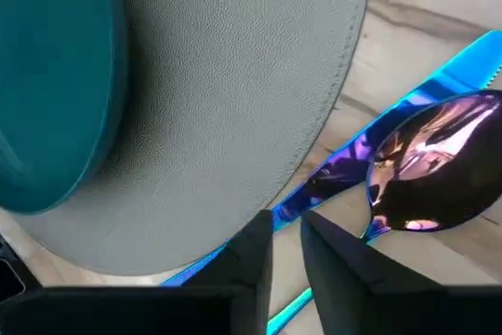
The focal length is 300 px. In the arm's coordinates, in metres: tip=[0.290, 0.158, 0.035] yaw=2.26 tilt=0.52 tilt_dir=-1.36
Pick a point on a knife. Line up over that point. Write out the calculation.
Knife: at (469, 71)
Going straight down, the gripper lands at: (318, 198)
Offset right in the image ≈ 0.057 m
Offset up in the image ≈ 0.055 m
Image right, in the arm's axes = (cos(yaw), sin(yaw)) = (cos(2.26), sin(2.26)) = (-0.636, 0.772)
Image up, in the arm's axes = (-sin(yaw), cos(yaw)) = (-0.772, -0.636)
Move = offset right × image right + offset up × image up = 0.057 × (-0.636, 0.772) + 0.055 × (-0.772, -0.636) = (-0.079, 0.009) m
New position = tip + move = (0.290, 0.158) + (-0.079, 0.009) = (0.211, 0.167) m
Length of the move = √((-0.079)² + 0.009²) = 0.080 m
Already lined up (within 0.02 m)? 0.080 ≥ 0.02, so no
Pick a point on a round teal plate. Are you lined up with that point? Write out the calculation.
Round teal plate: at (44, 46)
Going straight down, the gripper lands at: (318, 198)
Offset right in the image ≈ -0.194 m
Offset up in the image ≈ 0.091 m
Image right, in the arm's axes = (cos(yaw), sin(yaw)) = (cos(2.26), sin(2.26)) = (-0.636, 0.772)
Image up, in the arm's axes = (-sin(yaw), cos(yaw)) = (-0.772, -0.636)
Move = offset right × image right + offset up × image up = -0.194 × (-0.636, 0.772) + 0.091 × (-0.772, -0.636) = (0.053, -0.208) m
New position = tip + move = (0.290, 0.158) + (0.053, -0.208) = (0.343, -0.050) m
Length of the move = √(0.053² + (-0.208)²) = 0.215 m
Lined up (within 0.02 m)? 0.215 ≥ 0.02, so no
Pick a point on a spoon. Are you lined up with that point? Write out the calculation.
Spoon: at (448, 161)
Going straight down, the gripper lands at: (318, 198)
Offset right in the image ≈ 0.050 m
Offset up in the image ≈ 0.022 m
Image right, in the arm's axes = (cos(yaw), sin(yaw)) = (cos(2.26), sin(2.26)) = (-0.636, 0.772)
Image up, in the arm's axes = (-sin(yaw), cos(yaw)) = (-0.772, -0.636)
Move = offset right × image right + offset up × image up = 0.050 × (-0.636, 0.772) + 0.022 × (-0.772, -0.636) = (-0.049, 0.025) m
New position = tip + move = (0.290, 0.158) + (-0.049, 0.025) = (0.241, 0.183) m
Length of the move = √((-0.049)² + 0.025²) = 0.055 m
Lined up (within 0.02 m)? 0.055 ≥ 0.02, so no
